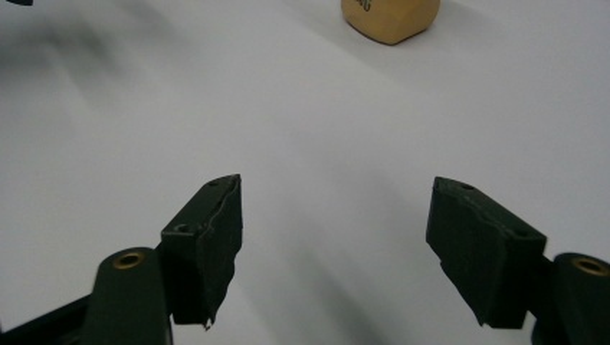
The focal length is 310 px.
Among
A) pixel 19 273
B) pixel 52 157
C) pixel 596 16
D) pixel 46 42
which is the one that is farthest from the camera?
pixel 46 42

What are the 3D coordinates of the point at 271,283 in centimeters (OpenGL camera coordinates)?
(-1.7, -5.6, -15.6)

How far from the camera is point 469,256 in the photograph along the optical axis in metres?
0.081

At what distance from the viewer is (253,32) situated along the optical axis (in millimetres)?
291

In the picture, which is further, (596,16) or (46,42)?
(46,42)

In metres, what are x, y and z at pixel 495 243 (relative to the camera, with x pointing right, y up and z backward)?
(0.044, -0.016, -0.071)

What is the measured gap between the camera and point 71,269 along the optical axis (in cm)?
16.9

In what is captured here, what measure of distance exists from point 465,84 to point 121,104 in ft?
0.866

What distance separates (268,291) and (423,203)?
96 mm

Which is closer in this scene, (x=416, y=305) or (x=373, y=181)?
(x=416, y=305)

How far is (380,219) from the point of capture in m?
0.172

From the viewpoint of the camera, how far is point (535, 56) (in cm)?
24.1

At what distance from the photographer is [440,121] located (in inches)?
8.23

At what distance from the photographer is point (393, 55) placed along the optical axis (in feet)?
0.834

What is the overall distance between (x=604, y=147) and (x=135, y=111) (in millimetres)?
317

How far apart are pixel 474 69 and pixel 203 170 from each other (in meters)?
0.212

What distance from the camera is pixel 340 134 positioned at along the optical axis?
0.209 metres
